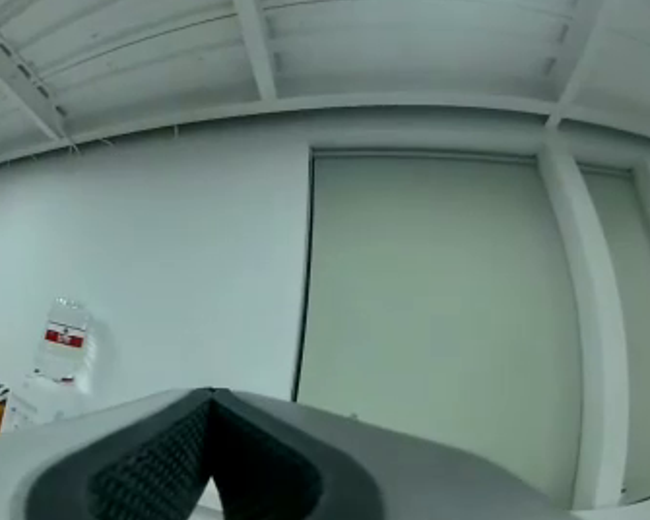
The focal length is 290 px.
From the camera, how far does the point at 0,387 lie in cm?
96.1

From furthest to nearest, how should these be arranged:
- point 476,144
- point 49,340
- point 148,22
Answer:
point 476,144
point 148,22
point 49,340

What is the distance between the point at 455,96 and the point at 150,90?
1.874 metres

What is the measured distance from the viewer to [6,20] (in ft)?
2.435

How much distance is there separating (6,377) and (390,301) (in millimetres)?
2256

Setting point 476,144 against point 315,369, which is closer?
point 315,369

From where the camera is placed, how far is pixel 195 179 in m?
1.568

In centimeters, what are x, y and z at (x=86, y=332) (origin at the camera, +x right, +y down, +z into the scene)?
(-113.8, 38.9, 110.1)

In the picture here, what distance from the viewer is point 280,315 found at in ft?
4.269

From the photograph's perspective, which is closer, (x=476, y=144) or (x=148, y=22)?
(x=148, y=22)

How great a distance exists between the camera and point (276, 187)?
1.561m

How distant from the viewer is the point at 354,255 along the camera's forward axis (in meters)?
1.546

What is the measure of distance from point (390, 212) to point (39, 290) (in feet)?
7.141

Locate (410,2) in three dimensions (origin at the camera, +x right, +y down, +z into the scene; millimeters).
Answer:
(522, -1228, 1236)

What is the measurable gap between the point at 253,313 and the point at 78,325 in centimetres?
86.9

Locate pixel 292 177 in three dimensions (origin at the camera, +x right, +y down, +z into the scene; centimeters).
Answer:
(-16.5, -45.1, 158.9)

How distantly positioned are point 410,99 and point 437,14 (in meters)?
0.476

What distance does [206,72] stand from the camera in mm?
1488

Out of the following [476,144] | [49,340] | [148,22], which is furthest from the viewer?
[476,144]

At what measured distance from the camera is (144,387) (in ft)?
3.670

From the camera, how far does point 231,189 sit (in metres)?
1.546

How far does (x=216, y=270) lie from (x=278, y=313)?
1.227ft

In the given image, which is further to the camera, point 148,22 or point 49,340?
point 148,22
